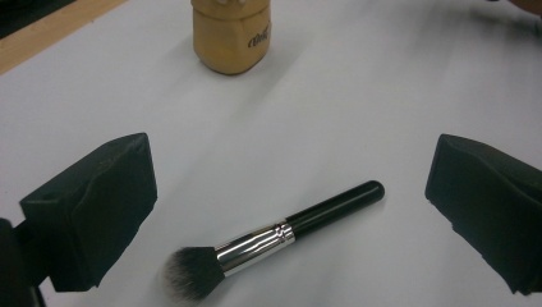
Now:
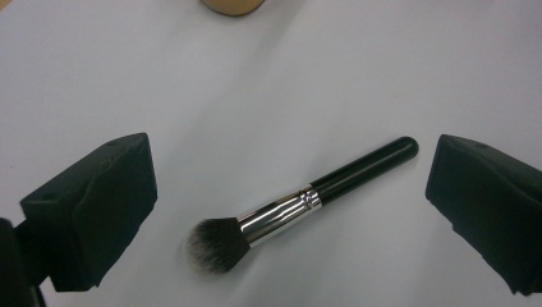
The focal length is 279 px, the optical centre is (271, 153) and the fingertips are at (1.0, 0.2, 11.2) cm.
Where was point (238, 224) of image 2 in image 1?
[214, 253]
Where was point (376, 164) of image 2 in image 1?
[346, 203]
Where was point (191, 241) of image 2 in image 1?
[168, 265]
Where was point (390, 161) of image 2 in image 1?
[358, 202]
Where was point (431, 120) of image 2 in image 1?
[397, 168]
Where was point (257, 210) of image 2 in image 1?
[233, 240]
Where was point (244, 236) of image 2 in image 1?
[220, 264]
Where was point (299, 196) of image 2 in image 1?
[274, 229]
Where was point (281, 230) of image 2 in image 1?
[256, 261]
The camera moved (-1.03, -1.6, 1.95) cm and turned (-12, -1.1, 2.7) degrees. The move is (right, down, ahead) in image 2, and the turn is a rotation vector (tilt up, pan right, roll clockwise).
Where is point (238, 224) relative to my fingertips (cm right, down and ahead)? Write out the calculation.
Match in image 1: (214, 253)
Lens distortion: small
Corrected for the turn = (214, 253) rotated by (12, 1.1, -2.7) degrees = (225, 193)
Shift in y = 193 - 224 = -31 px
Pixels from centre = 193 - 153 = 40 px
Depth = (focal length × move down - pixels from centre × move ahead) / shift = (279 × (-1.6) - 40 × 1.95) / (-31) = (-446.4 - 78) / (-31) = -524.4 / (-31) = 16.9 cm
Right of the camera = (x - centre x) × depth / focal length = (238 - 271) × 16.9 / 279 = -2.0 cm
Down from the camera = (y - centre y) × depth / focal length = (224 - 153) × 16.9 / 279 = 4.3 cm
Offset = (right, down, depth) - fingertips = (-2.0, 4.3, 16.9) - (1.0, 0.2, 11.2) = (-3.0, 4.1, 5.7) cm
If I closed now, would that point be between the fingertips? no
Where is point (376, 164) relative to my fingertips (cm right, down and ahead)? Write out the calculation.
Match in image 1: (346, 203)
Lens distortion: small
Corrected for the turn = (346, 203) rotated by (12, 1.1, -2.7) degrees = (352, 140)
Shift in x = 352 - 376 = -24 px
Pixels from centre = 352 - 271 = 81 px
Depth = (focal length × move right - pixels from centre × move ahead) / shift = (279 × (-1.03) - 81 × 1.95) / (-24) = (-287.37 - 157.95) / (-24) = -445.32 / (-24) = 18.6 cm
Right of the camera = (x - centre x) × depth / focal length = (376 - 271) × 18.6 / 279 = 7.0 cm
Down from the camera = (y - centre y) × depth / focal length = (164 - 153) × 18.6 / 279 = 0.7 cm
Offset = (right, down, depth) - fingertips = (7.0, 0.7, 18.6) - (1.0, 0.2, 11.2) = (6.0, 0.5, 7.4) cm
If I closed now, would that point be between the fingertips? no
